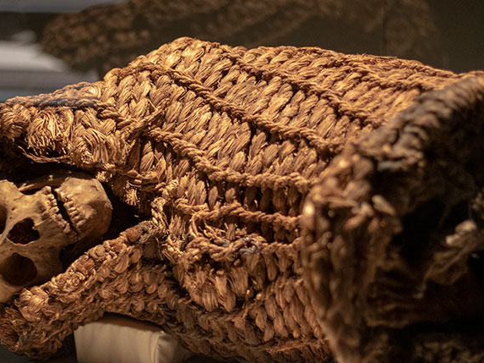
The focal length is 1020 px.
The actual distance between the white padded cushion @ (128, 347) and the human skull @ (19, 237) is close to 16.9 cm.
